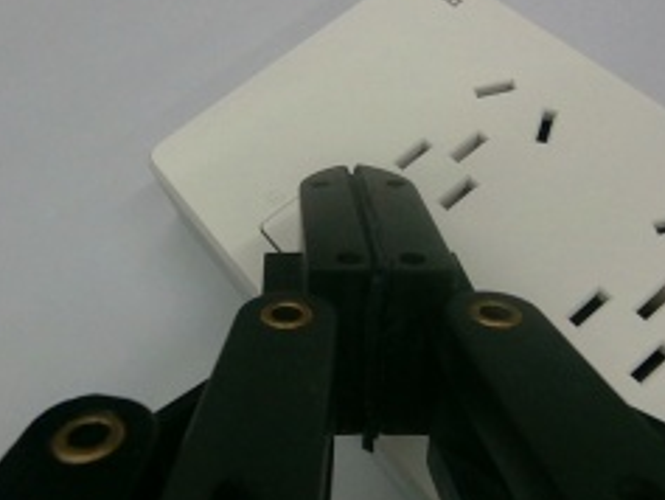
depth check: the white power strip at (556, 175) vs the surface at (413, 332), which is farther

The white power strip at (556, 175)

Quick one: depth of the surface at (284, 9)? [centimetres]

19.2 cm

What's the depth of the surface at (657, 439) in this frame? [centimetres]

5.9 cm

